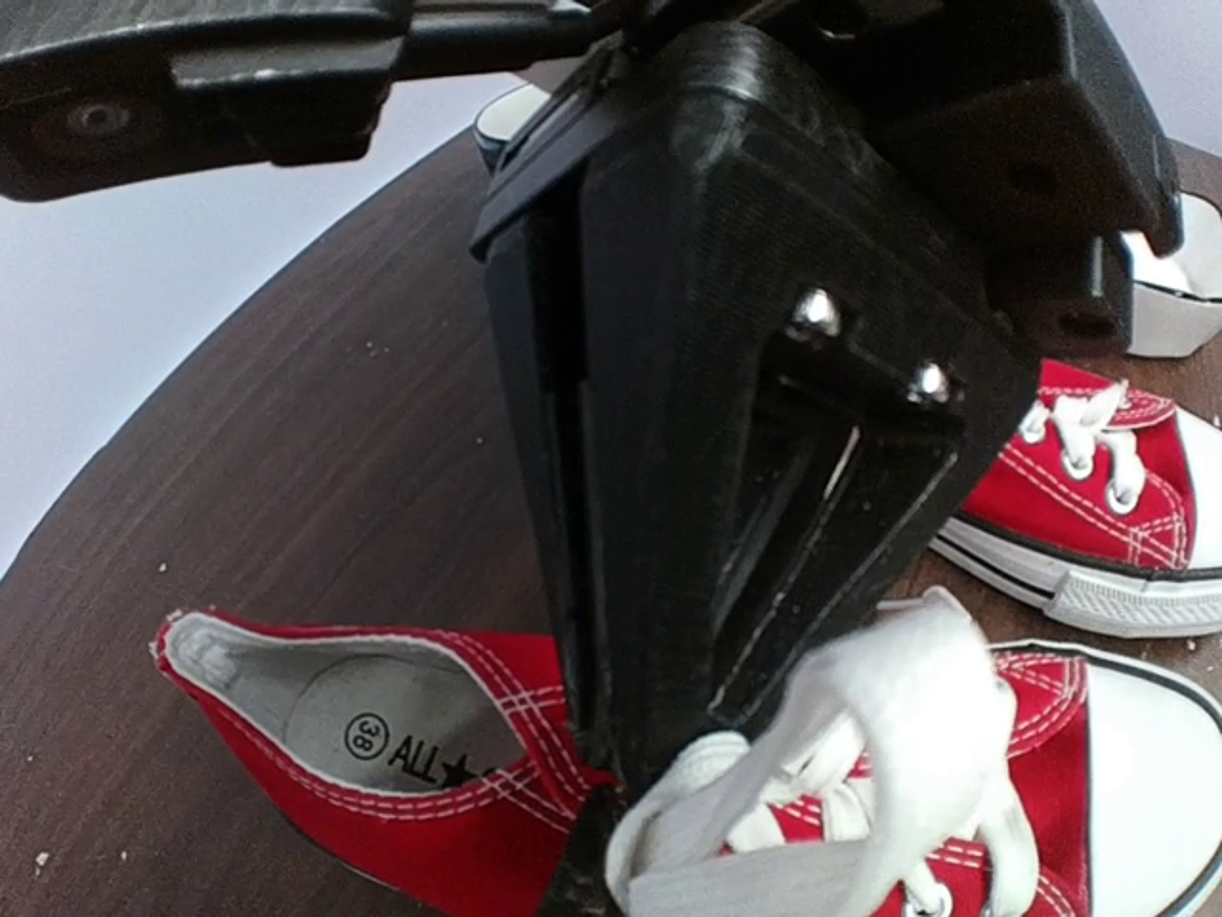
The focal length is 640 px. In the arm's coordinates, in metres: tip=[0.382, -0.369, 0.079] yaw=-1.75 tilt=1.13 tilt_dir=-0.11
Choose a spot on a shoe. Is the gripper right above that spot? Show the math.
Shoe: pixel (1093, 524)
Spot straight below the gripper: (635, 811)
Offset right in the picture ~ 0.115 m
Offset up in the picture ~ 0.059 m
Picture right, in the arm's axes = (cos(yaw), sin(yaw)) = (cos(-1.75), sin(-1.75)) = (-0.178, -0.984)
Picture up, in the arm's axes = (-sin(yaw), cos(yaw)) = (0.984, -0.178)
Move = offset right * picture right + offset up * picture up = 0.115 * (-0.178, -0.984) + 0.059 * (0.984, -0.178) = (0.038, -0.124) m
New position = tip + move = (0.382, -0.369) + (0.038, -0.124) = (0.420, -0.493) m
Length of the move = sqrt(0.038**2 + (-0.124)**2) = 0.130 m
Lined up (within 0.02 m)? 0.130 >= 0.02, so no
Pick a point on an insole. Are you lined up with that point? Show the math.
Insole: pixel (392, 725)
Spot straight below the gripper: (635, 811)
Offset right in the picture ~ -0.072 m
Offset up in the picture ~ 0.030 m
Picture right, in the arm's axes = (cos(yaw), sin(yaw)) = (cos(-1.75), sin(-1.75)) = (-0.178, -0.984)
Picture up, in the arm's axes = (-sin(yaw), cos(yaw)) = (0.984, -0.178)
Move = offset right * picture right + offset up * picture up = -0.072 * (-0.178, -0.984) + 0.030 * (0.984, -0.178) = (0.042, 0.066) m
New position = tip + move = (0.382, -0.369) + (0.042, 0.066) = (0.424, -0.303) m
Length of the move = sqrt(0.042**2 + 0.066**2) = 0.078 m
Lined up (within 0.02 m)? 0.078 >= 0.02, so no
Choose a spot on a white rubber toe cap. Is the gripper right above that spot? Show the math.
White rubber toe cap: pixel (1156, 726)
Spot straight below the gripper: (635, 811)
Offset right in the picture ~ 0.109 m
Offset up in the picture ~ 0.004 m
Picture right, in the arm's axes = (cos(yaw), sin(yaw)) = (cos(-1.75), sin(-1.75)) = (-0.178, -0.984)
Picture up, in the arm's axes = (-sin(yaw), cos(yaw)) = (0.984, -0.178)
Move = offset right * picture right + offset up * picture up = 0.109 * (-0.178, -0.984) + 0.004 * (0.984, -0.178) = (-0.015, -0.108) m
New position = tip + move = (0.382, -0.369) + (-0.015, -0.108) = (0.367, -0.477) m
Length of the move = sqrt((-0.015)**2 + (-0.108)**2) = 0.109 m
Lined up (within 0.02 m)? 0.109 >= 0.02, so no
